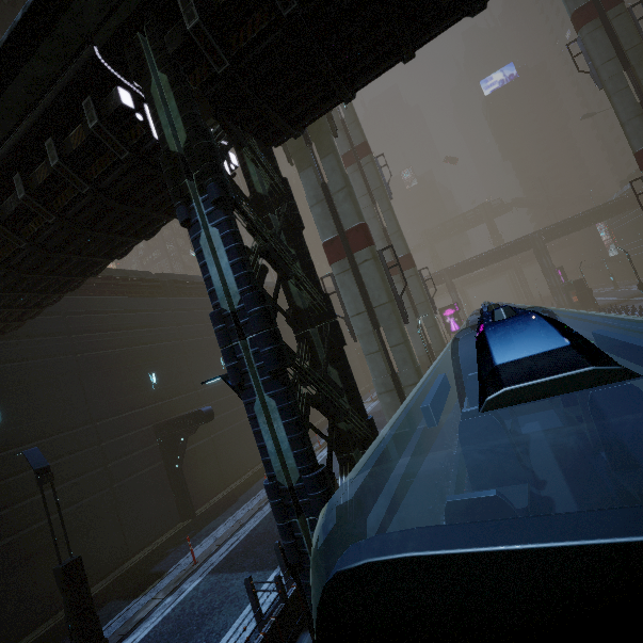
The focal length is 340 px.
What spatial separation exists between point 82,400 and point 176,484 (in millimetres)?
5979

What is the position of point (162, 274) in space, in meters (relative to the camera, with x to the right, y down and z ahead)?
(-10.47, -3.12, 22.64)

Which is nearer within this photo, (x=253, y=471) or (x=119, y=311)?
(x=119, y=311)

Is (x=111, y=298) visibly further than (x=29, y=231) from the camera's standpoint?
Yes

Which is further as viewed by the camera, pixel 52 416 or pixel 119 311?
pixel 119 311

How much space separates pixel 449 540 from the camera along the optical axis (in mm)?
1005

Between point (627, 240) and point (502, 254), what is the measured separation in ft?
71.3

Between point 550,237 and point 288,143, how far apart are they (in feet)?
158

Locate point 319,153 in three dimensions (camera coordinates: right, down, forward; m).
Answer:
(-0.10, -7.65, 15.45)

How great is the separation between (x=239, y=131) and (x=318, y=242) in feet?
228

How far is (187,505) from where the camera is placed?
16915 millimetres

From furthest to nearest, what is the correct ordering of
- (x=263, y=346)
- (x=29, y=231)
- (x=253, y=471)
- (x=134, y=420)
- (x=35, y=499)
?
1. (x=253, y=471)
2. (x=134, y=420)
3. (x=35, y=499)
4. (x=29, y=231)
5. (x=263, y=346)

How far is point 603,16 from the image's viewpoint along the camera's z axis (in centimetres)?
1883

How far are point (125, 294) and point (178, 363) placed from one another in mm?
4811

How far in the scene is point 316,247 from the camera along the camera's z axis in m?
75.8

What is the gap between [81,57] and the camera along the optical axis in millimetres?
6072

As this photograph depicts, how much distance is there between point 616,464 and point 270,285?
3165 cm

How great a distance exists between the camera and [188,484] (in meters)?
18.2

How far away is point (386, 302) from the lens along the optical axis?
47.5ft

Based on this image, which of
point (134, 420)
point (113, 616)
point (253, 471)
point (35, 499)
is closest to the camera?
point (113, 616)

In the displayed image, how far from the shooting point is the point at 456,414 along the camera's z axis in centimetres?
1438

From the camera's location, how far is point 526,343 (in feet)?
6.03

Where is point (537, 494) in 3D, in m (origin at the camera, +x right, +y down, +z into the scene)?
(2.43, 1.93, 3.80)
